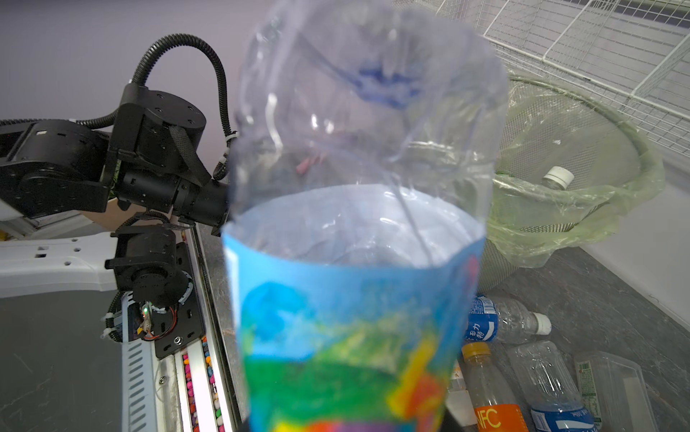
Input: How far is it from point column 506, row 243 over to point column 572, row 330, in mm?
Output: 307 mm
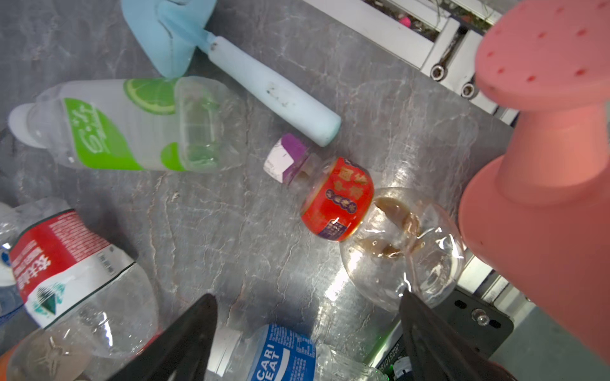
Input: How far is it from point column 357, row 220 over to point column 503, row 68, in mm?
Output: 92 mm
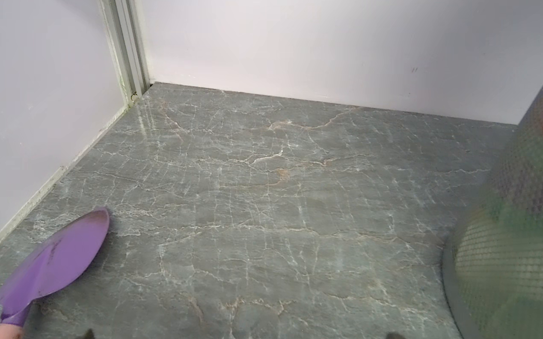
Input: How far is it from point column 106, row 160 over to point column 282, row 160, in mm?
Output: 194 mm
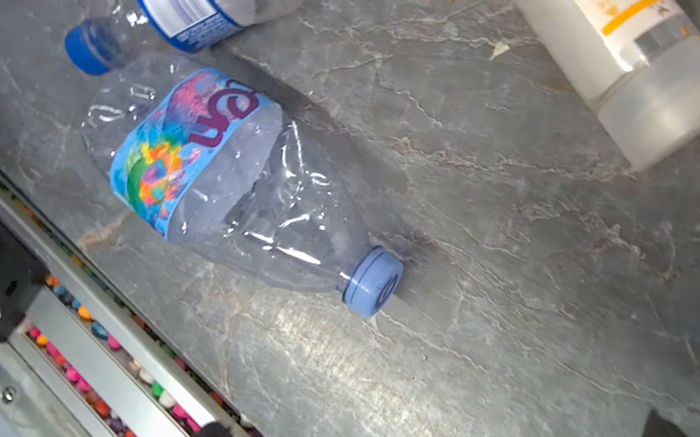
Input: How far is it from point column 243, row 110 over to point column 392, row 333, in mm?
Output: 142 mm
